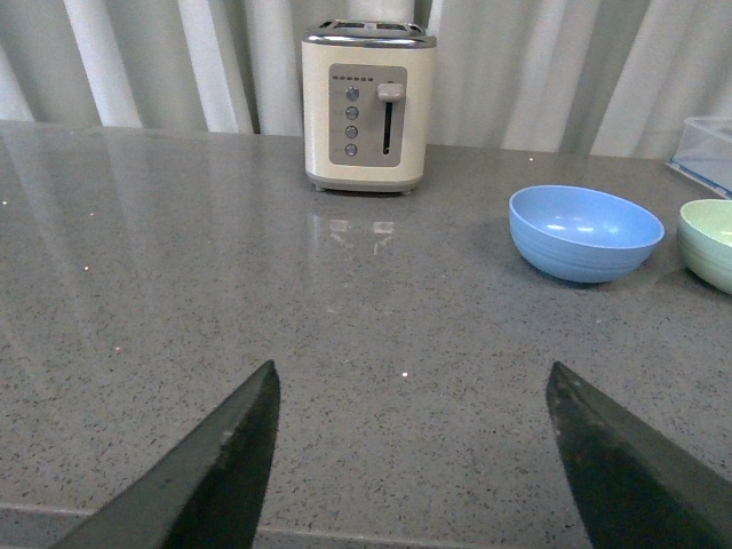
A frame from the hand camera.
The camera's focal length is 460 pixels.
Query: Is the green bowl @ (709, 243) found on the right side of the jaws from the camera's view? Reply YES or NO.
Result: YES
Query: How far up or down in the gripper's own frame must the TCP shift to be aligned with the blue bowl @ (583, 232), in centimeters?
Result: 12.3 cm down
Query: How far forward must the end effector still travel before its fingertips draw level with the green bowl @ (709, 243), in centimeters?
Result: 27.3 cm
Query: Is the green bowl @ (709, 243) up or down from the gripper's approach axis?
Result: down
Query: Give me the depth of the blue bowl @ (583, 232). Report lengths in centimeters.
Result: 47.2 cm
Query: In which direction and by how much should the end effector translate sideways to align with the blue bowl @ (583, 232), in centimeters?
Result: 21.8 cm right
